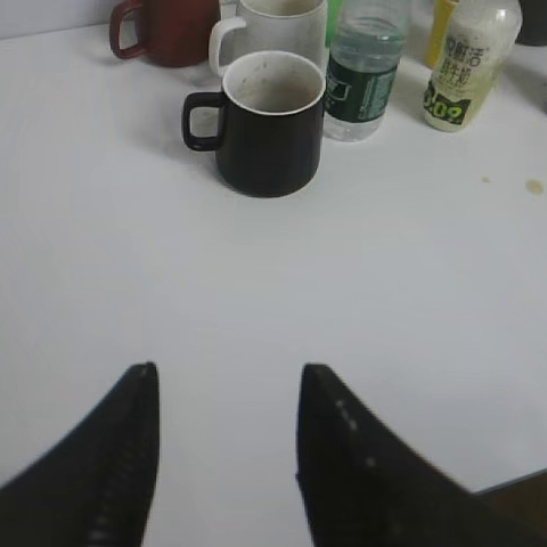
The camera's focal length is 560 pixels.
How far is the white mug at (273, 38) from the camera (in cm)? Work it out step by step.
Physical span: about 10.8 cm
Endpoints: (210, 38), (324, 38)
Apparent span = 324 - 210 = 114 px
Depth = focal length * physical span / apparent span = 560 * 10.8 / 114 = 53.1 cm
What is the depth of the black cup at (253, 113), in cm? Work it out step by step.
Physical span: about 11.5 cm
Endpoints: (253, 54), (253, 195)
Apparent span = 195 - 54 = 141 px
Depth = focal length * physical span / apparent span = 560 * 11.5 / 141 = 45.7 cm
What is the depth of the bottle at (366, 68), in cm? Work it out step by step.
Physical span: about 5.5 cm
Endpoints: (330, 59), (394, 75)
Apparent span = sqrt((394 - 330)^2 + (75 - 59)^2) = 66 px
Depth = focal length * physical span / apparent span = 560 * 5.5 / 66 = 46.7 cm
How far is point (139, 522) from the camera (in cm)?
10.0
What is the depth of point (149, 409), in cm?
10.4
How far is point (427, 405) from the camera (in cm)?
36.2
